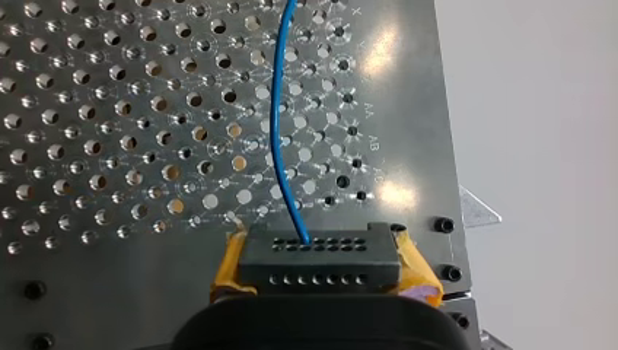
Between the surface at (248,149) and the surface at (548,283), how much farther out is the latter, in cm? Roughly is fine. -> 5 centimeters
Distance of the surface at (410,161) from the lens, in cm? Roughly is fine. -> 27 centimeters
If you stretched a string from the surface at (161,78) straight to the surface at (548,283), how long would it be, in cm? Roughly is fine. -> 29 centimeters
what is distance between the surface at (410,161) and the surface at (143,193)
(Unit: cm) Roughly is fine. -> 16 centimeters
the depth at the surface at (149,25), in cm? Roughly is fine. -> 25 centimeters
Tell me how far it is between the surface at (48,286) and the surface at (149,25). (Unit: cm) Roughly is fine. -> 16 centimeters
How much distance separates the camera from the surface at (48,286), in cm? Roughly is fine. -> 25 centimeters
